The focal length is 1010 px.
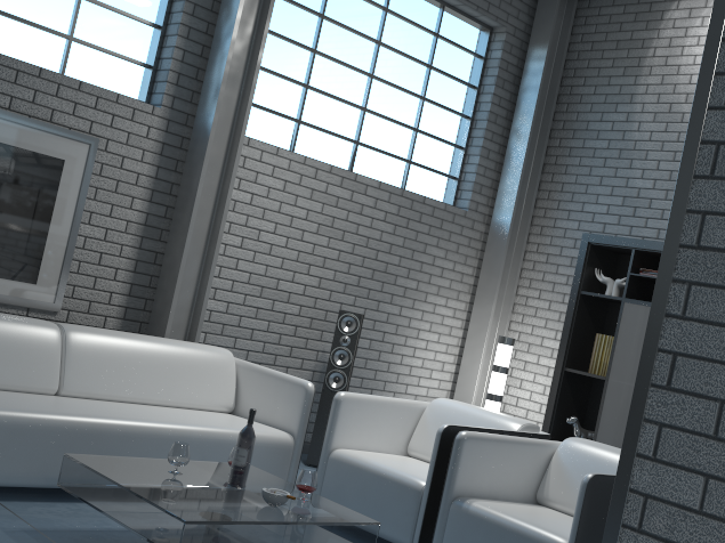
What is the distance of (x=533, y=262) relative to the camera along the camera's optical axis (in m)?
8.00

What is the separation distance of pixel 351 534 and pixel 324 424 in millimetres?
2797

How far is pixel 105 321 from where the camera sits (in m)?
6.00

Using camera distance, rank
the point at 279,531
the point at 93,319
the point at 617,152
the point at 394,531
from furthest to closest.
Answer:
the point at 617,152
the point at 93,319
the point at 394,531
the point at 279,531

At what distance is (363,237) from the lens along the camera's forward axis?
725 centimetres

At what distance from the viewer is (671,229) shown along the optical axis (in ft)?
6.70

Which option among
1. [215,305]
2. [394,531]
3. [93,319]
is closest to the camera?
[394,531]

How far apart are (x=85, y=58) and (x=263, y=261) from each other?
1.69 meters

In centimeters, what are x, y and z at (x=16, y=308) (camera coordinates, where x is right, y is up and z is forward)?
(-190, -20, 564)

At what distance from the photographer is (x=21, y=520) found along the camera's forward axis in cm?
404

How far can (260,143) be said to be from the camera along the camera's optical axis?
6.57m

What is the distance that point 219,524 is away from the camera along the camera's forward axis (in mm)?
3439

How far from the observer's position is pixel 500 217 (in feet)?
26.0

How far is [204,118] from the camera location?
604cm

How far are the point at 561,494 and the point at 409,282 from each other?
3129 millimetres

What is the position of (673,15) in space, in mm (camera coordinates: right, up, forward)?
(2313, 1909, 7458)

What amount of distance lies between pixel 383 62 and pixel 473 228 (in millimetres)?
1512

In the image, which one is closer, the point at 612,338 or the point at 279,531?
the point at 279,531

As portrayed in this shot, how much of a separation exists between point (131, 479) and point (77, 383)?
1375 mm

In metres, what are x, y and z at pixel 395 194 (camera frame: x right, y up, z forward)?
(0.24, 0.56, 7.40)

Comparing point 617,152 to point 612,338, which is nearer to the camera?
point 612,338

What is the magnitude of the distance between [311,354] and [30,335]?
2.49m

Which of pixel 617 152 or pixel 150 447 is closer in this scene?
pixel 150 447
